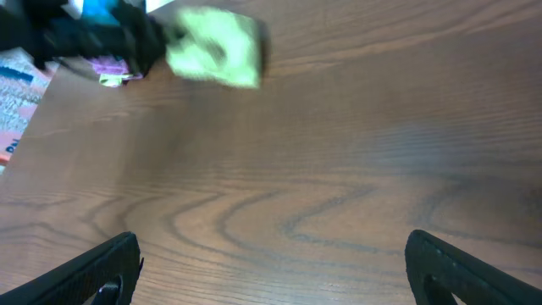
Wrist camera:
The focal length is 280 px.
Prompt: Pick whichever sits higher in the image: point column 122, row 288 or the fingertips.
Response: the fingertips

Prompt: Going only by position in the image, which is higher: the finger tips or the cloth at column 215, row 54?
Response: the cloth at column 215, row 54

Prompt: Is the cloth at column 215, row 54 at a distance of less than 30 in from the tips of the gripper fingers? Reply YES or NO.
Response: YES

